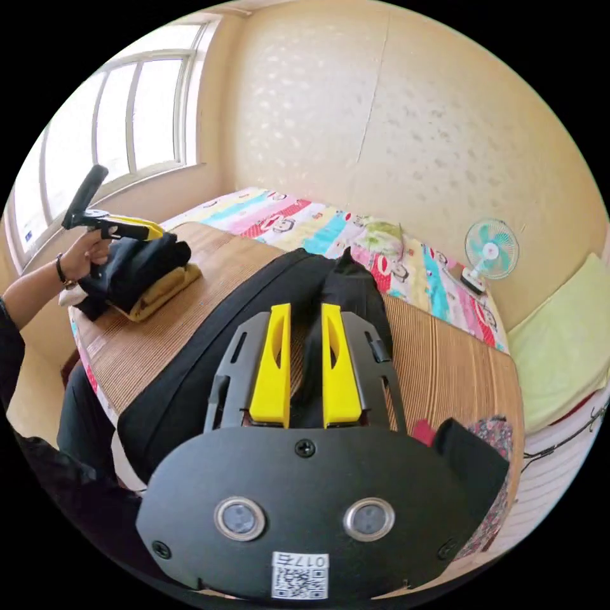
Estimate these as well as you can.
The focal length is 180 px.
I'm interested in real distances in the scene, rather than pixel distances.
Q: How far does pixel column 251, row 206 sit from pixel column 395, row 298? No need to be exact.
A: Roughly 37 in.
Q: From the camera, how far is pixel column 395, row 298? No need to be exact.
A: Roughly 22 in.
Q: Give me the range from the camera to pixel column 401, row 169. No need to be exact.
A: Roughly 29 in.
